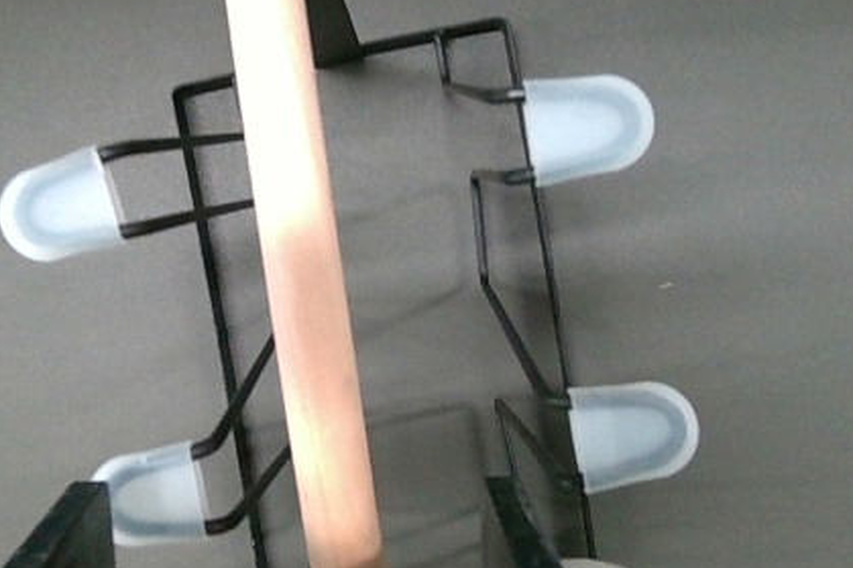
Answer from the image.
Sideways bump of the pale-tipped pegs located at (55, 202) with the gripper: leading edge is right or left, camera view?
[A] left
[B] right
A
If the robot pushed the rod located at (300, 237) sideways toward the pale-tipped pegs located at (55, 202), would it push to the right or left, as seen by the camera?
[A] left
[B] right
A
